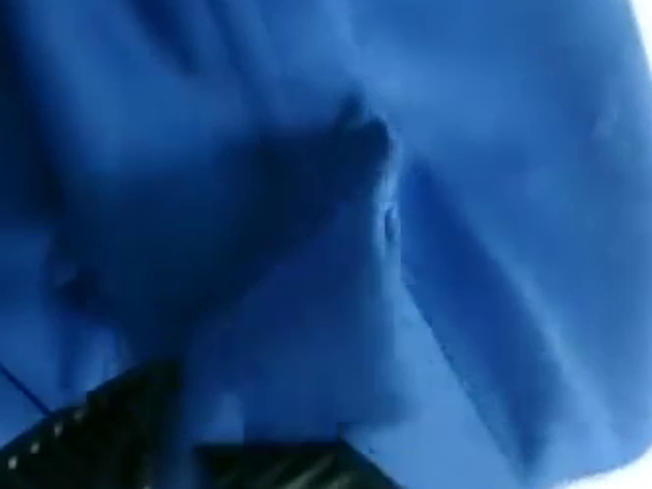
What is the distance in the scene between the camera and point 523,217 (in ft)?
0.491

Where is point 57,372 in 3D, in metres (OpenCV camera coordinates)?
(-0.043, 0.021, 0.139)

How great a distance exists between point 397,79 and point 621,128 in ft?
0.122

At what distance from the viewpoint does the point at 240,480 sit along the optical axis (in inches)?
4.29

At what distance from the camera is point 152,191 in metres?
0.134

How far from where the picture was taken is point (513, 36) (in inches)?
5.81

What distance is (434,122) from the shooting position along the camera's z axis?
14.6cm

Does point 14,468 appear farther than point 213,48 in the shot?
No

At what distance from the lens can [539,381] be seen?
149 millimetres

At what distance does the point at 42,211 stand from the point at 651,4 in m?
0.121

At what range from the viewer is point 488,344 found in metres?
0.149

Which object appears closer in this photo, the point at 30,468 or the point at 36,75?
the point at 30,468

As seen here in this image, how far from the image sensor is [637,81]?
5.91 inches

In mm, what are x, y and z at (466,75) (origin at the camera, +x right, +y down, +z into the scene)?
(22, -27, 147)

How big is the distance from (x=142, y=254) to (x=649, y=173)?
0.273 ft

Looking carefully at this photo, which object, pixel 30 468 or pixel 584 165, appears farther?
pixel 584 165

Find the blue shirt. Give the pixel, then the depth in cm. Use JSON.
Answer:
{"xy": [173, 89], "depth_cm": 13.4}

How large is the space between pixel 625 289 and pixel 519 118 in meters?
0.033
